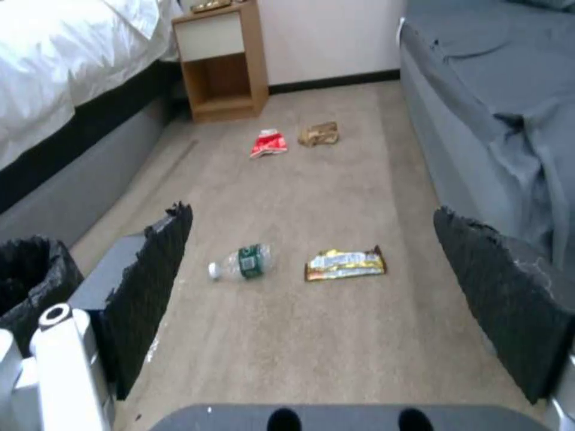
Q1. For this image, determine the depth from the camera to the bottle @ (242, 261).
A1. 771 mm

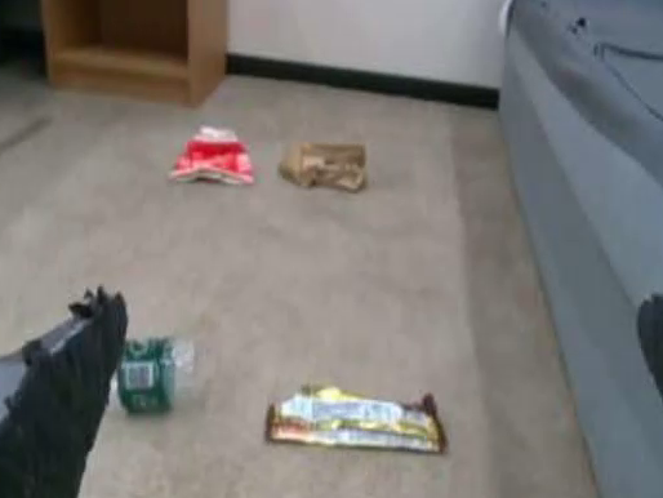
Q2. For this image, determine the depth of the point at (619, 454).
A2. 623 mm

